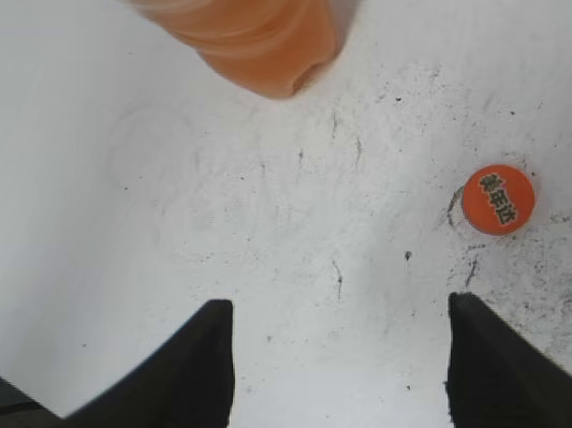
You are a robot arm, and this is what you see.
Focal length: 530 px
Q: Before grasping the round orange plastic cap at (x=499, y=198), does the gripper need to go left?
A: No.
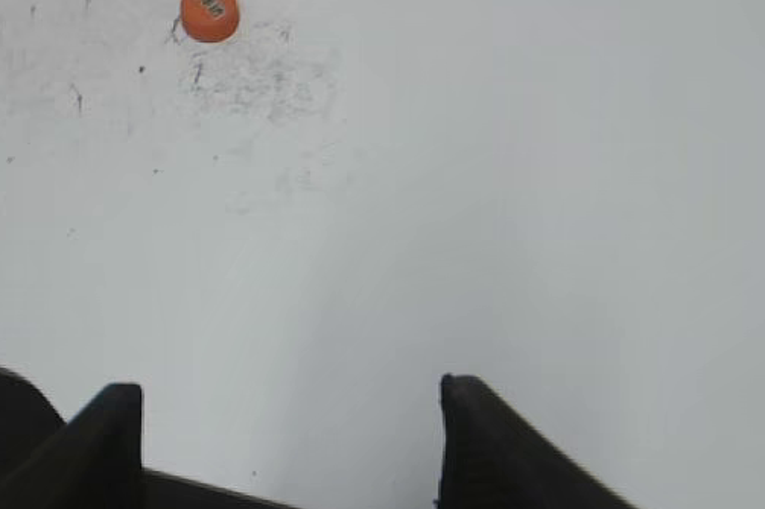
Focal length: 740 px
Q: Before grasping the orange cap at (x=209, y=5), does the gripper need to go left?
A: Yes.
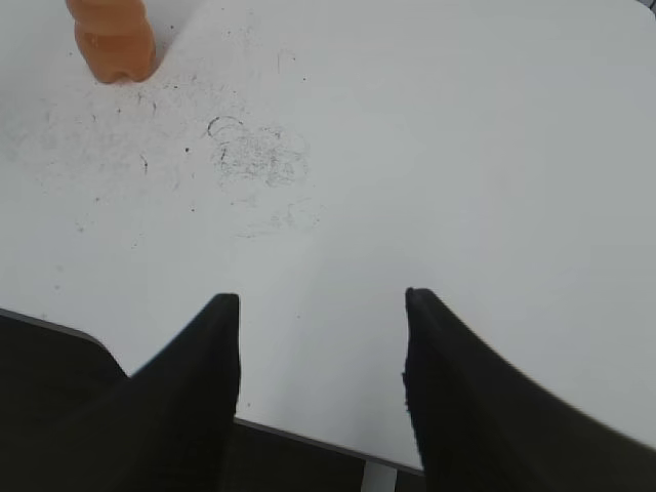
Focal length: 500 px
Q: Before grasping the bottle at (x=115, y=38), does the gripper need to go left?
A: Yes.
